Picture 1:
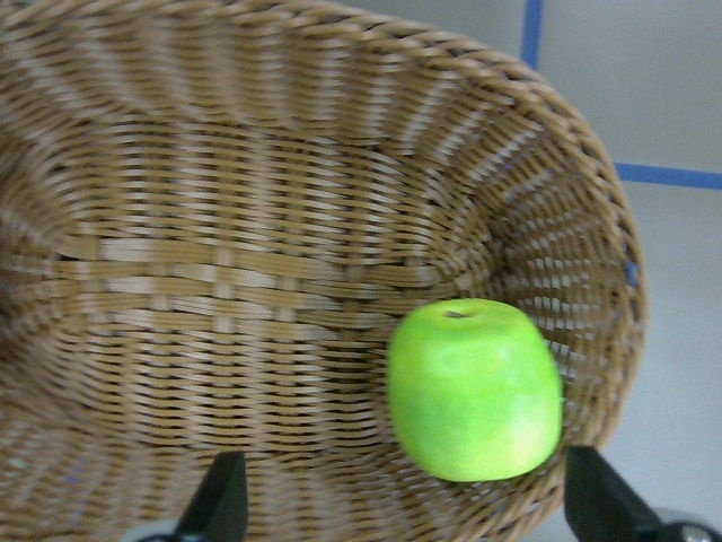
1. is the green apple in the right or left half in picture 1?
Right.
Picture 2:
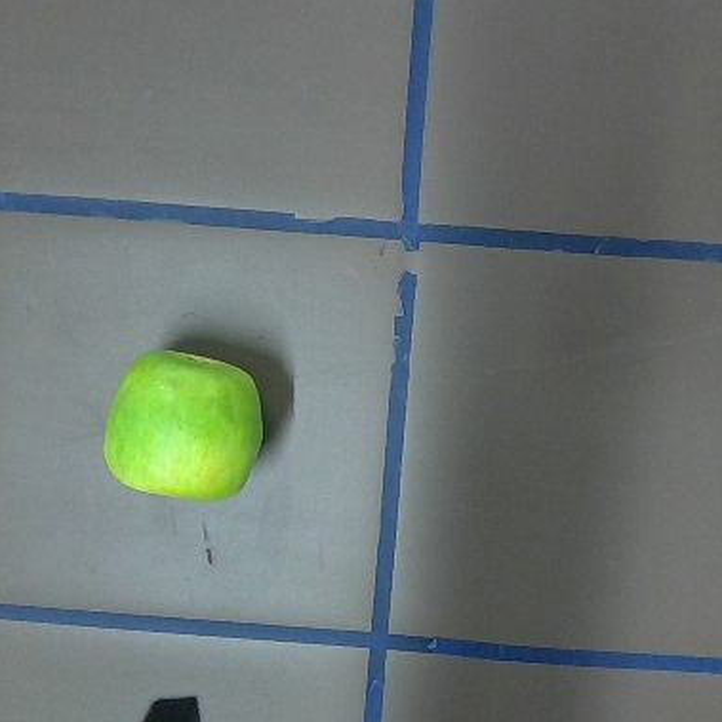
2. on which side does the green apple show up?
Left.
